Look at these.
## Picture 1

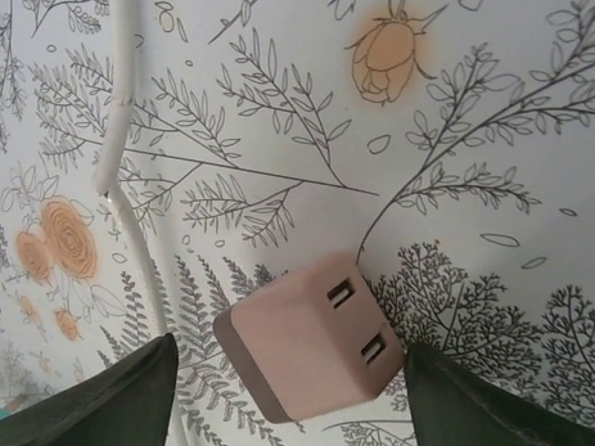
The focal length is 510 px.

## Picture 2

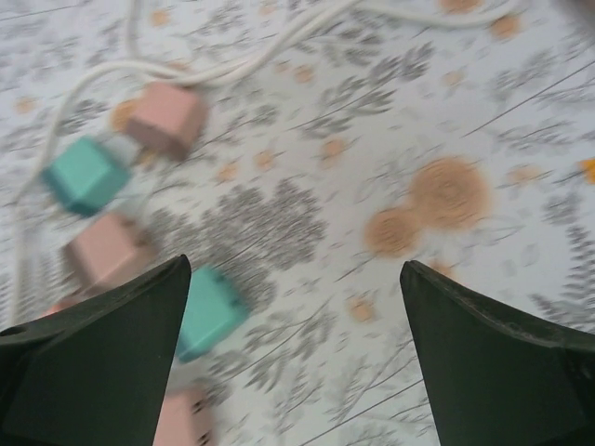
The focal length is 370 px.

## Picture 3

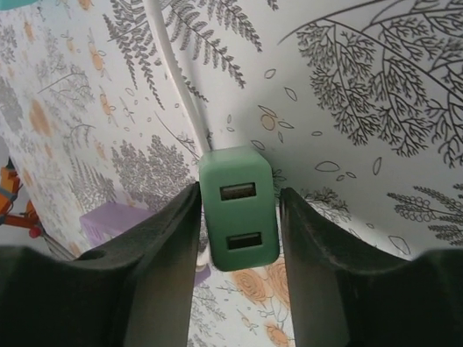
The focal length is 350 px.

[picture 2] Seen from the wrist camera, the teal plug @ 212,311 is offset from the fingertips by 5 centimeters to the left.
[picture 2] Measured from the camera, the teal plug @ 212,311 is 21 centimeters away.
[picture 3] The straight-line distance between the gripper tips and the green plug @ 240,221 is 2 centimeters.
